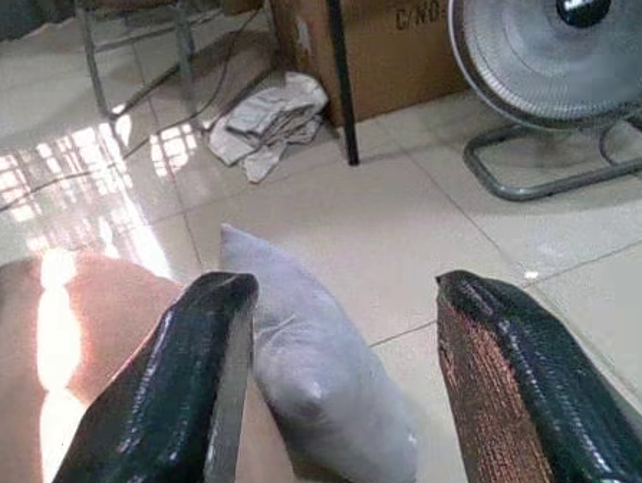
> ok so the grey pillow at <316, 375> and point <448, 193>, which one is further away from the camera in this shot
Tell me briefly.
It would be point <448, 193>.
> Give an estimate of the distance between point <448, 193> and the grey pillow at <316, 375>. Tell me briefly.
Best guess: 29.9 inches.
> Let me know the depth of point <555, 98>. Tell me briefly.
43.4 inches or so.
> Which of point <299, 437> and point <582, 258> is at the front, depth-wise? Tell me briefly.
Point <299, 437>, it seems.
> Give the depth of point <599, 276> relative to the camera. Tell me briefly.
The depth is 39.8 inches.
